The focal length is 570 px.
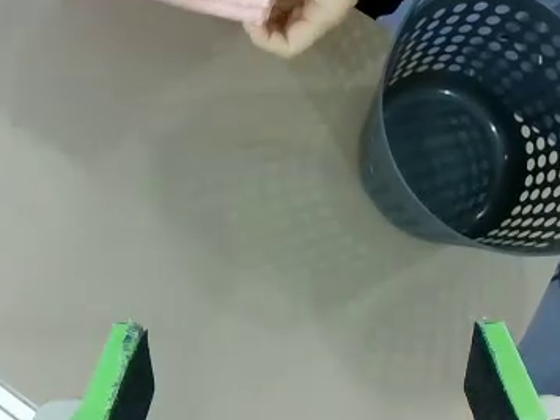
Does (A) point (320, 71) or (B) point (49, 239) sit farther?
(A) point (320, 71)

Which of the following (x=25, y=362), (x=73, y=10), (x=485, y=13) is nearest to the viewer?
(x=485, y=13)

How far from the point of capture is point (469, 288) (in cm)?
64.4

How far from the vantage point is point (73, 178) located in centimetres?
61.4

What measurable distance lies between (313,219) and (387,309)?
0.434 feet

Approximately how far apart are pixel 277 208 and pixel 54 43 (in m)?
0.334

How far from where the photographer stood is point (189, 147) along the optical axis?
0.631 meters

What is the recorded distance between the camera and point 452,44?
0.580m

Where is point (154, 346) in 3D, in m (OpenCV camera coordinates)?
(-0.137, 0.150, 0.602)

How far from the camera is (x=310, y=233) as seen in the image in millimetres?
633

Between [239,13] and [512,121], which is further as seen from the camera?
[512,121]

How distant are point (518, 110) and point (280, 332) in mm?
374

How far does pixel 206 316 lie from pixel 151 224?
11.8 centimetres

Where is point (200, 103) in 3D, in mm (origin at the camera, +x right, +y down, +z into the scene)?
(-91, -122, 638)

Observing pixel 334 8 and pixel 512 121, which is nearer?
pixel 334 8

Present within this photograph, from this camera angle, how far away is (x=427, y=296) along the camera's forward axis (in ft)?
2.093

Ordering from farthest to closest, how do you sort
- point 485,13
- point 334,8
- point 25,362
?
point 25,362
point 485,13
point 334,8

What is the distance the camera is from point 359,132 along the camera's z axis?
652 millimetres

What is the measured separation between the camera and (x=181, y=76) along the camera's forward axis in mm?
639

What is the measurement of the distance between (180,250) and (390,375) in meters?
0.276

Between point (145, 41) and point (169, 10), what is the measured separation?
49 mm

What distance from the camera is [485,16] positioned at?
1.713ft

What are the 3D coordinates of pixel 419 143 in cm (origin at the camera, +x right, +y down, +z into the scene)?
(16.5, -7.8, 65.8)
